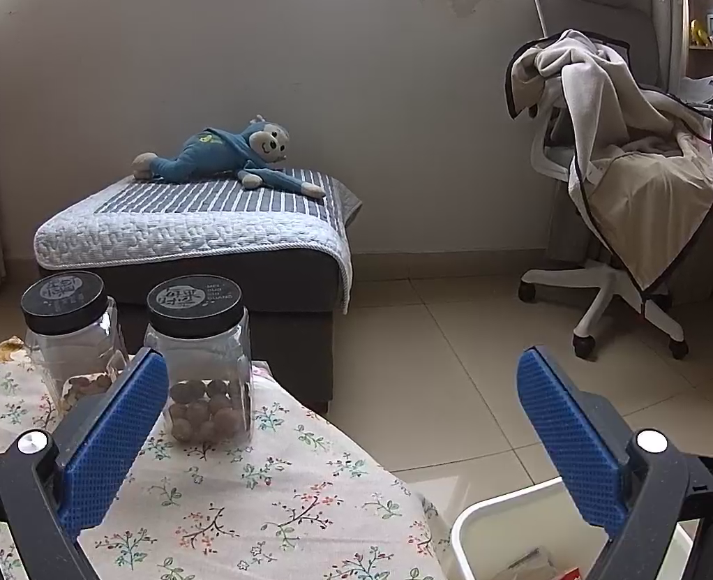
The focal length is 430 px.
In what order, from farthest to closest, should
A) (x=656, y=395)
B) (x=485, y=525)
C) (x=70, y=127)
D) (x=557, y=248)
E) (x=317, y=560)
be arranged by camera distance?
(x=557, y=248), (x=70, y=127), (x=656, y=395), (x=485, y=525), (x=317, y=560)

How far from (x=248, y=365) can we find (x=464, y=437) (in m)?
0.533

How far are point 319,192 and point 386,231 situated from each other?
0.546m

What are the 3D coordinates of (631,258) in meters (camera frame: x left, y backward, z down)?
(-0.595, -0.794, -0.049)

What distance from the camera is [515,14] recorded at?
1081 millimetres

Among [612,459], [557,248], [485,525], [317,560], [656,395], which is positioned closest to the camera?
[612,459]

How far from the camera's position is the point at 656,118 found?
2.736 feet

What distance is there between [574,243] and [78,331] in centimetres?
145.2

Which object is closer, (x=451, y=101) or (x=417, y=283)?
(x=451, y=101)

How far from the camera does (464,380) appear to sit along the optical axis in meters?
0.952

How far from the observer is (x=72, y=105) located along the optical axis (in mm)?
986

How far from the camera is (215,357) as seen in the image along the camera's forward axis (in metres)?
0.371

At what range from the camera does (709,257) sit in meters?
1.185

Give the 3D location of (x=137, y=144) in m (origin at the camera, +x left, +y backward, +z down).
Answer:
(0.637, -1.083, -0.405)

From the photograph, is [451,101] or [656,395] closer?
[656,395]

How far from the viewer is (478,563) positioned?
1.282 feet

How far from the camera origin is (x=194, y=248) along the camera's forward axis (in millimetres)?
631

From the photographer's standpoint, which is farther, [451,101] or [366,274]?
[366,274]

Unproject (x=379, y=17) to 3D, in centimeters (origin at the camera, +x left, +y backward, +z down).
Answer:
(-7.1, -104.1, -76.2)

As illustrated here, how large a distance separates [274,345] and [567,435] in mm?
676

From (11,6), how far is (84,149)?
57.5 centimetres

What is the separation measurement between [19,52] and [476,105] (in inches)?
57.50

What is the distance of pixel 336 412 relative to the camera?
2.787 ft
